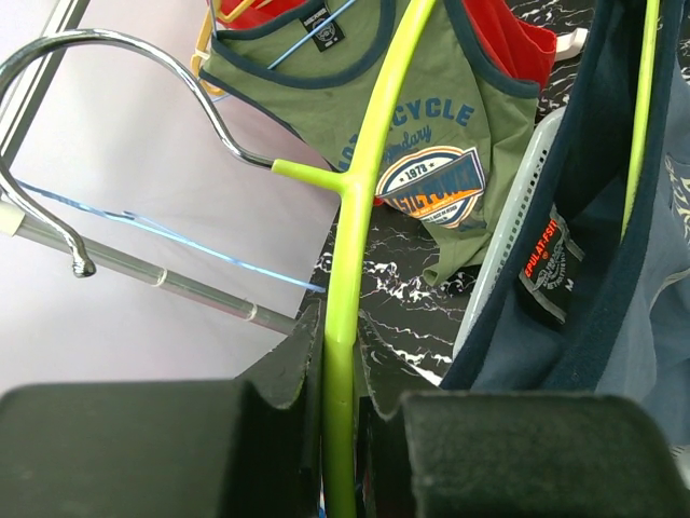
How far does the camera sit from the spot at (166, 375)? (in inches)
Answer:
28.1 inches
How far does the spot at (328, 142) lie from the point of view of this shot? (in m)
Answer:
0.616 meters
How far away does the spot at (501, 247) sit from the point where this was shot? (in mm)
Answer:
493 millimeters
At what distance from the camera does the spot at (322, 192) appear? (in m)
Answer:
0.871 meters
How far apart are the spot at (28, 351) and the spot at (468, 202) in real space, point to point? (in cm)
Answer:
64.2 centimeters
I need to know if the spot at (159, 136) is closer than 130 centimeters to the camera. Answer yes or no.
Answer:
yes
